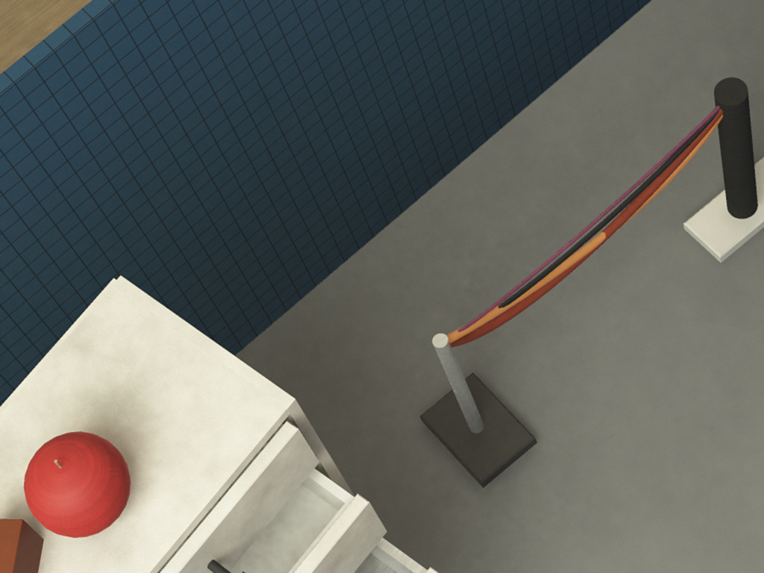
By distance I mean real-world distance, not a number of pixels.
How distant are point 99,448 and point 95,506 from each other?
0.140 feet

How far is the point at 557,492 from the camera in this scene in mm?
1863

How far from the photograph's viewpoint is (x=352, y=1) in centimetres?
216.3

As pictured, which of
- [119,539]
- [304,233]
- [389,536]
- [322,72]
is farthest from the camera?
[304,233]

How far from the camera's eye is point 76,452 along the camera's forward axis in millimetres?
1430

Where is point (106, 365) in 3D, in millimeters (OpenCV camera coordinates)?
(-211, 60, 1538)

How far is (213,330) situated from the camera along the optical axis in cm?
241.3

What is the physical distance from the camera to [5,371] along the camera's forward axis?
2.185m

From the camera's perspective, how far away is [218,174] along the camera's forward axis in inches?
86.98

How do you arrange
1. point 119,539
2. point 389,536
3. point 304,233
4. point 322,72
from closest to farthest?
point 119,539 < point 389,536 < point 322,72 < point 304,233

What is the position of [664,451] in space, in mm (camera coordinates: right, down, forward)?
(262, 153, 1860)

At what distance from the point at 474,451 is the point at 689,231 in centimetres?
30.4

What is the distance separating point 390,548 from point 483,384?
325 mm

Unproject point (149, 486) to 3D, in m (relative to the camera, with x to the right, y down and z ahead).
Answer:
(-0.172, 0.148, 1.483)

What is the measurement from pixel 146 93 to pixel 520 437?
52.3cm

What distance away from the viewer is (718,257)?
6.321 feet

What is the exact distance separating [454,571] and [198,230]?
1.925ft

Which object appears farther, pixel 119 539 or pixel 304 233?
pixel 304 233

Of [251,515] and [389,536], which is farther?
[389,536]

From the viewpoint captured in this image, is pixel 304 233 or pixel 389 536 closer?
pixel 389 536

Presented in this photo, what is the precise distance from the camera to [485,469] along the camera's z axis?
1.872 m

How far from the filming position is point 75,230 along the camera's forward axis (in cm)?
210.4

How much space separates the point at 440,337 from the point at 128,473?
1.218ft
